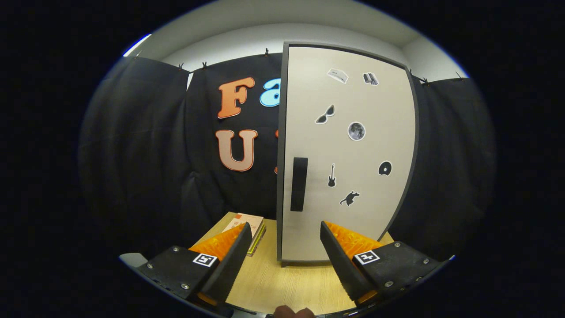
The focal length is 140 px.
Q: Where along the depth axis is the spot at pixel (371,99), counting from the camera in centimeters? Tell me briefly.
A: About 25.7 centimeters.
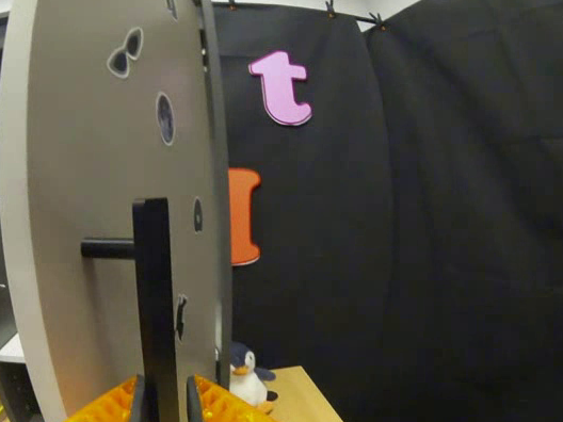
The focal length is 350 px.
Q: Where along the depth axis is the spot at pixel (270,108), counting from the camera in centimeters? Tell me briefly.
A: About 98.8 centimeters.
